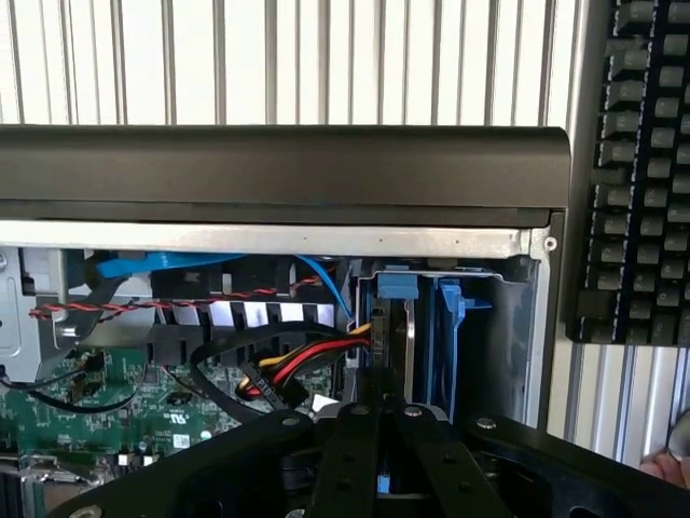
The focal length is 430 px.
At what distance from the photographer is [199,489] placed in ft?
0.266

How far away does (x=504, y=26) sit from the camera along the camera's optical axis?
314mm

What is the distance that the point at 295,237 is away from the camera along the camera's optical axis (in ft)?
0.522

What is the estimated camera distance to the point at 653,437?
0.342 m

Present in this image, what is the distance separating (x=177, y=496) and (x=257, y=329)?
0.524ft

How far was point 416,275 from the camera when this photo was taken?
17.6 centimetres

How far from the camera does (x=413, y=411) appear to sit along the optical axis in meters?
0.112

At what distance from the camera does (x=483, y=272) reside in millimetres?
171

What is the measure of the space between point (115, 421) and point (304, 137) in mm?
310

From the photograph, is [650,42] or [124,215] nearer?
[124,215]

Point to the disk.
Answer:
(415, 341)

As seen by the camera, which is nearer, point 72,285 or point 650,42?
point 72,285

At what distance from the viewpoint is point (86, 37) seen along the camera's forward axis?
0.328 meters

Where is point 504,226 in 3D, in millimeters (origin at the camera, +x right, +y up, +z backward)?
(58, 14, -154)

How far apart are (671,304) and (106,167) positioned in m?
0.349

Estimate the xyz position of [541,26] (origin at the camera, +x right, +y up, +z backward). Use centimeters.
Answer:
(14.7, 17.7, -31.3)

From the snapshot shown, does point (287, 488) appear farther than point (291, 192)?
No
